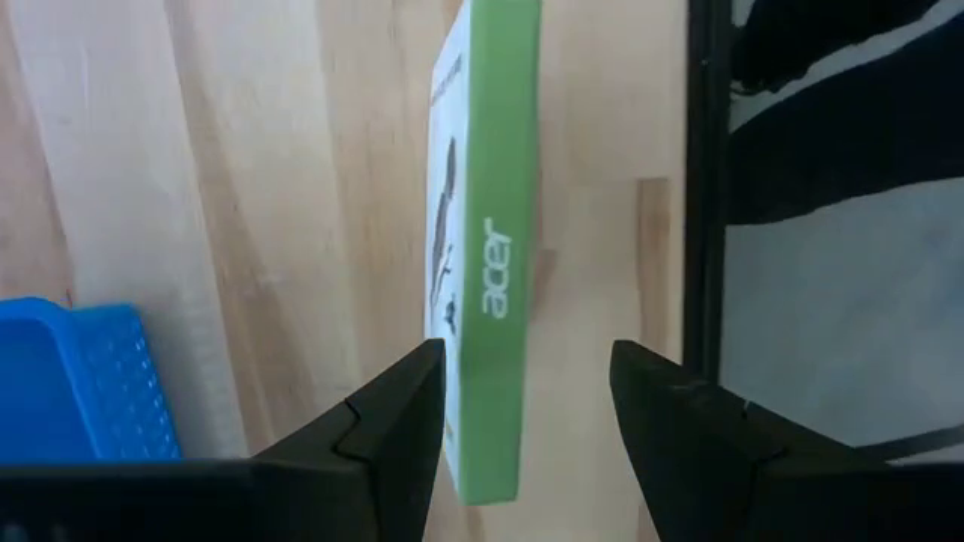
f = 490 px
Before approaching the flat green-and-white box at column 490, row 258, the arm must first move 0.009 metres to the left and 0.025 metres up.
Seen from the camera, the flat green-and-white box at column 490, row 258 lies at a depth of 0.100 metres.
